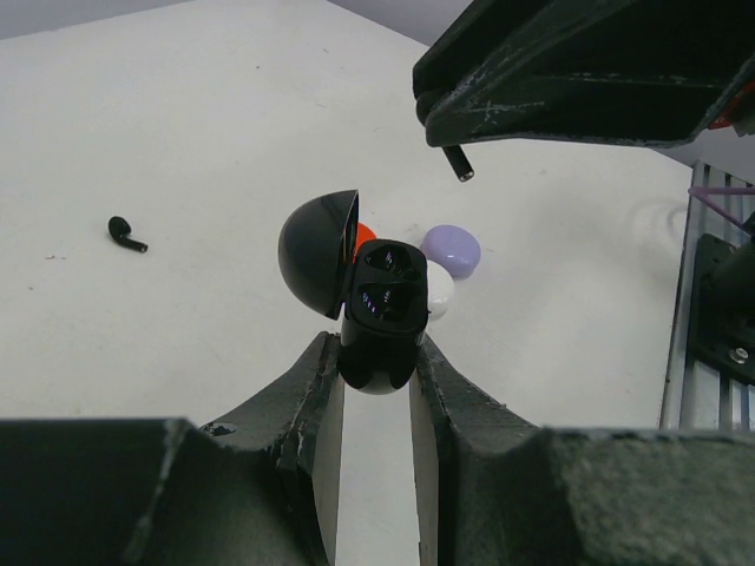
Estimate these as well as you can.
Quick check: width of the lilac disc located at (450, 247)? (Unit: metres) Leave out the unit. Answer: 0.048
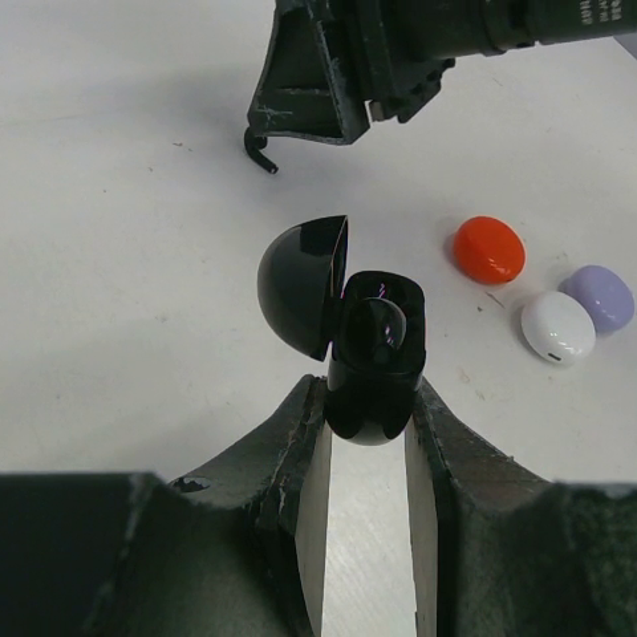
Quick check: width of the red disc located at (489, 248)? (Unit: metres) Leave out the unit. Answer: 0.047
